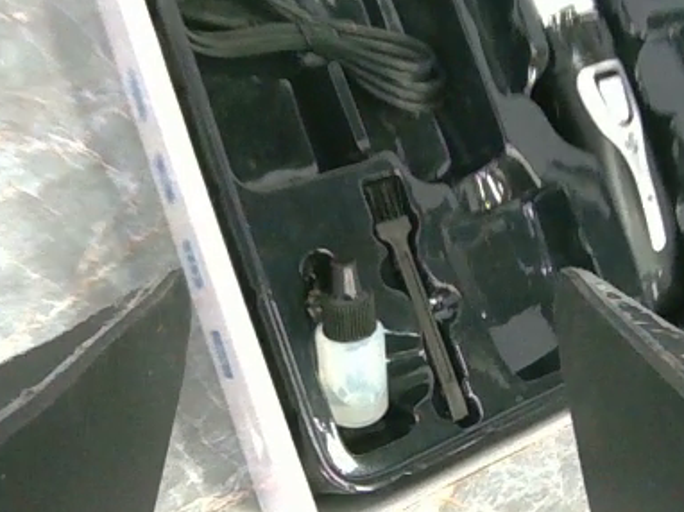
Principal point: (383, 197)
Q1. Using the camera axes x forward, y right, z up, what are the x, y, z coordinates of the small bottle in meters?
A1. 0.237, -0.010, -0.042

